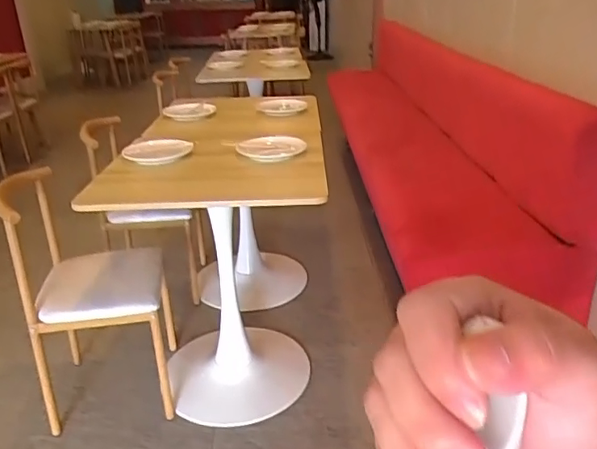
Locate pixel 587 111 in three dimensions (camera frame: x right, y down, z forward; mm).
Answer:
(722, -281, 1369)

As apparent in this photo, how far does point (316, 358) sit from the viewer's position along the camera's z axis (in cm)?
176.4

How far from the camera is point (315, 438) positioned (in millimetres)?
1500

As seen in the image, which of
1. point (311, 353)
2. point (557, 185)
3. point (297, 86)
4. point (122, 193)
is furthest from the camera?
point (297, 86)

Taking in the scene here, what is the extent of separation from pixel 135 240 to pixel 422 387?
1.906 m

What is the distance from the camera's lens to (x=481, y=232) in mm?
1571

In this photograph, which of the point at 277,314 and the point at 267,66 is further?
the point at 267,66

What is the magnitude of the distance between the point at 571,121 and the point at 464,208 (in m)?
0.373

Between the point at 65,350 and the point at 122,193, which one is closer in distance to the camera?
the point at 122,193

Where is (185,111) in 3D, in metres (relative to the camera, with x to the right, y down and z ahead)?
(-0.383, -0.383, 1.867)

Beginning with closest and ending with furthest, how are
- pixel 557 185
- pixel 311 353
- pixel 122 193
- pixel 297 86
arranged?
pixel 122 193
pixel 557 185
pixel 311 353
pixel 297 86

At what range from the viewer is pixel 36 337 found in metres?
1.373

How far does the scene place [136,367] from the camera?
175.1cm

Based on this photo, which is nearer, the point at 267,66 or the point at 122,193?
the point at 122,193

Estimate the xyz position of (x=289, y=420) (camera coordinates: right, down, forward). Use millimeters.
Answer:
(-26, 552, 1547)

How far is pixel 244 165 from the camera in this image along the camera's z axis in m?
1.421

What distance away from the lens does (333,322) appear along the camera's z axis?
200.4 cm

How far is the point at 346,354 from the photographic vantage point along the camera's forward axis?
1.839m

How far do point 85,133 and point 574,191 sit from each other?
1552 millimetres

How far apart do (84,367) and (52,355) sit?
0.142 m

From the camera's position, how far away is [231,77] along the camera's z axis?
8.295 feet

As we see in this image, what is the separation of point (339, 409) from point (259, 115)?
3.236ft

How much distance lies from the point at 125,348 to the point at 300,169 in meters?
0.915
